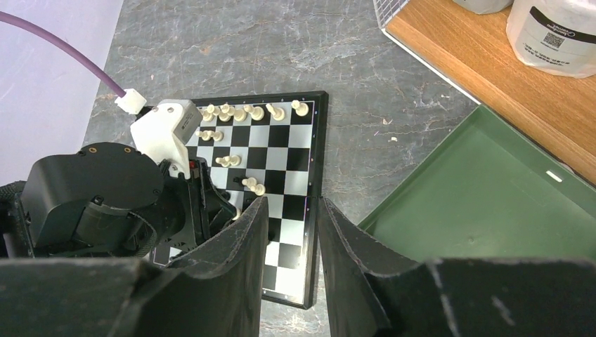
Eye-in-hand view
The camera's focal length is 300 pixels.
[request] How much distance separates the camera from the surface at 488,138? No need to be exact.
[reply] 33 cm
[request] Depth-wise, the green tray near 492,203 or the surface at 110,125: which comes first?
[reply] The green tray near 492,203
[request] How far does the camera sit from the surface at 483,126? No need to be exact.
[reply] 33 cm
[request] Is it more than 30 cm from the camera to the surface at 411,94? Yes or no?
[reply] Yes
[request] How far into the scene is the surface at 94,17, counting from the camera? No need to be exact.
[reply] 63 cm
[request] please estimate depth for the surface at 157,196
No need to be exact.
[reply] 20 cm
